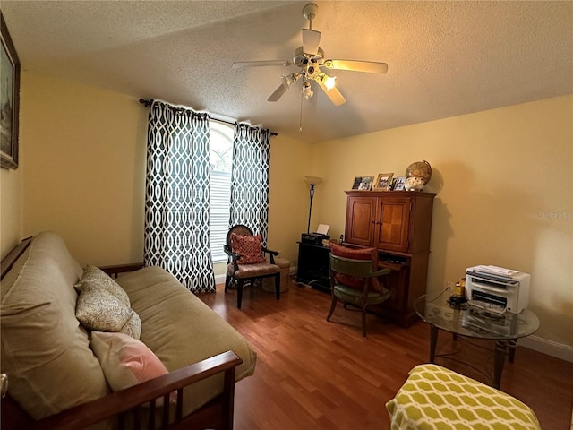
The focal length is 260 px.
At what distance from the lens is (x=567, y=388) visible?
198cm

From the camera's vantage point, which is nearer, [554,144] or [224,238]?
[554,144]

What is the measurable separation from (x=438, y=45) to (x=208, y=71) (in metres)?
1.90

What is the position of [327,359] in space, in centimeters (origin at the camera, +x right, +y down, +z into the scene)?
(35, 125, 221)

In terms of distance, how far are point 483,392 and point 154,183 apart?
338 cm

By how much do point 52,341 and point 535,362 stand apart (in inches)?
139

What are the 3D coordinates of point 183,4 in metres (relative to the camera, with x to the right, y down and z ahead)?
(-0.64, -1.31, 1.59)

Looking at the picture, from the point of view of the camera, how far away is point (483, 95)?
99.4 inches

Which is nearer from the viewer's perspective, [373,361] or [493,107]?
[373,361]

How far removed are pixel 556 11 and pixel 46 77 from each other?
13.5 ft

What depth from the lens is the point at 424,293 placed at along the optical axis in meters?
3.24

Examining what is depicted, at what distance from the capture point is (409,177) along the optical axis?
315cm

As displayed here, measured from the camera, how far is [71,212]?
2738 millimetres

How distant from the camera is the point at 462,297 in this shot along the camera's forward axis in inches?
90.2

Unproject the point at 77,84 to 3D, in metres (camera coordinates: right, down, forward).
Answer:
(-2.21, -1.37, 2.69)

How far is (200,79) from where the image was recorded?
2514 millimetres

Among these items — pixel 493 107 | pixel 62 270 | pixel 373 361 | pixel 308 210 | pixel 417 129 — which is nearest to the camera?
pixel 62 270

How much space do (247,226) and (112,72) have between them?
7.87ft

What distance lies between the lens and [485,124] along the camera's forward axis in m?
2.85

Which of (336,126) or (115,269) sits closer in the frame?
(115,269)

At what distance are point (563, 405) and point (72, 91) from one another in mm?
5017

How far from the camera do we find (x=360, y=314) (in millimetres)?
3150

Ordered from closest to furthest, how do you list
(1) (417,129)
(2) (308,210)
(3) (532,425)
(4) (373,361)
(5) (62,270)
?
(3) (532,425) → (5) (62,270) → (4) (373,361) → (1) (417,129) → (2) (308,210)
